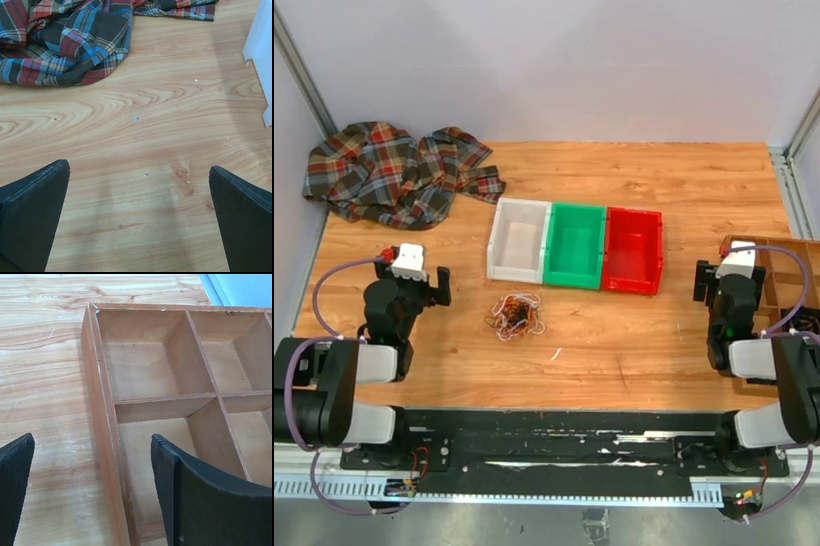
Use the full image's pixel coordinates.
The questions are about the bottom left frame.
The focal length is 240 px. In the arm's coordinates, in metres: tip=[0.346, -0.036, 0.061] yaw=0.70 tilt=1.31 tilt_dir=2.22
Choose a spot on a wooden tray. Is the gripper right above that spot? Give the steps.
Wooden tray: pixel (105, 416)
Where the gripper would land: (83, 459)
Gap right in the picture ≈ 0.010 m
Gap up in the picture ≈ 0.019 m
Picture right, in the arm's axes = (cos(yaw), sin(yaw)) = (cos(0.70), sin(0.70)) = (0.765, 0.644)
Picture up, in the arm's axes = (-sin(yaw), cos(yaw)) = (-0.644, 0.765)
Move = gap right × picture right + gap up × picture up = 0.010 × (0.765, 0.644) + 0.019 × (-0.644, 0.765) = (-0.005, 0.021) m
Target = tip + move = (0.346, -0.036) + (-0.005, 0.021) = (0.341, -0.015) m
Length of the move = √((-0.005)² + 0.021²) = 0.022 m
Lined up (within 0.02 m)? 0.022 ≥ 0.02, so no
